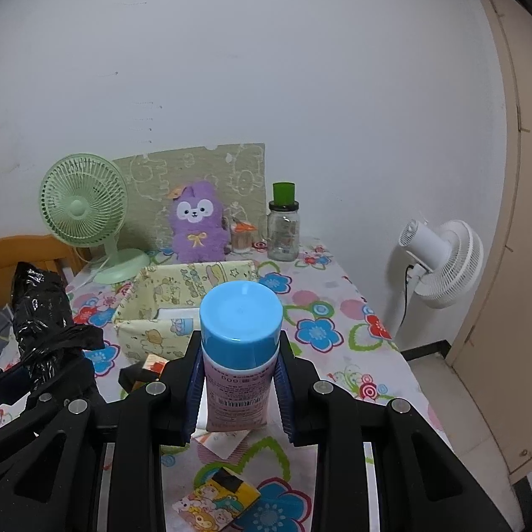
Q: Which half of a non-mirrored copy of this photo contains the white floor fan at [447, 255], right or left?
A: Right.
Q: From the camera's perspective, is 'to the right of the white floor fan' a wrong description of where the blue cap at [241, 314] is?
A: Yes.
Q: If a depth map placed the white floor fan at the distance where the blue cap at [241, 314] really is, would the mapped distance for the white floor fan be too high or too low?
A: Too low.
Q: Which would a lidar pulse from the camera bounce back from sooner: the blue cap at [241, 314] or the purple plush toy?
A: The blue cap.
